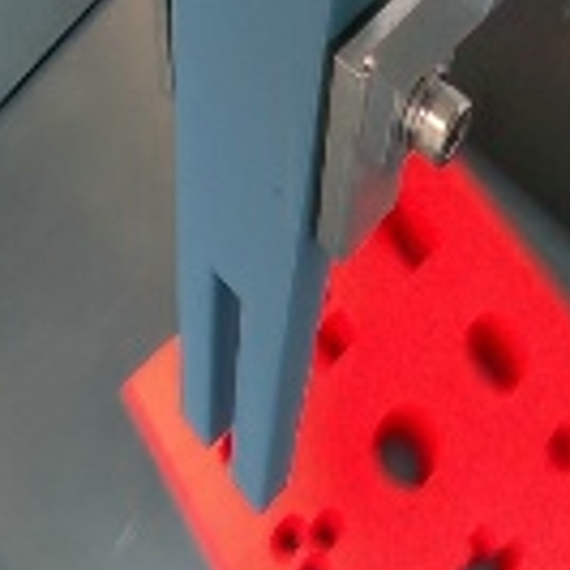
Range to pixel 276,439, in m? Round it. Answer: Pixel 276,439 lies at roughly 0.19 m from the camera.
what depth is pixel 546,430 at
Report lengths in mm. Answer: Relative to the camera, pixel 546,430 sits at a depth of 383 mm.
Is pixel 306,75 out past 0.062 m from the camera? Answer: yep
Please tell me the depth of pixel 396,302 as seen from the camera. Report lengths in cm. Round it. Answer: The z-distance from the camera to pixel 396,302 is 41 cm.
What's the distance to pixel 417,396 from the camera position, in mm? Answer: The estimated depth of pixel 417,396 from the camera is 390 mm.
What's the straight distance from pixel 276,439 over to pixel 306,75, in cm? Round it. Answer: distance from pixel 276,439 to pixel 306,75 is roughly 10 cm
